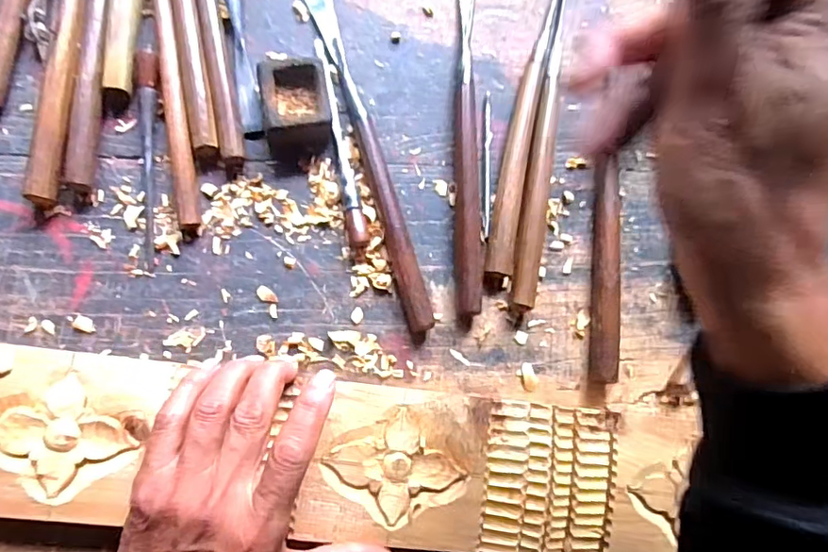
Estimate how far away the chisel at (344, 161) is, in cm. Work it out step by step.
Endpoints: (323, 42), (361, 256)
Physical span: about 15.2 cm
Span in the image = sqrt((361 - 323)^2 + (256 - 42)^2) = 217 px
Focal length: about 540 px
Depth = focal length * physical span / span in the image = 540 * 15.2 / 217 = 37.8 cm
